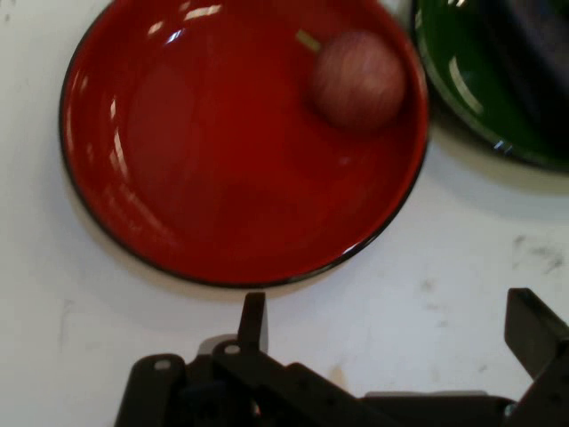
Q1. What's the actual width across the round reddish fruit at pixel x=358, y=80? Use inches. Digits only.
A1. 2.4

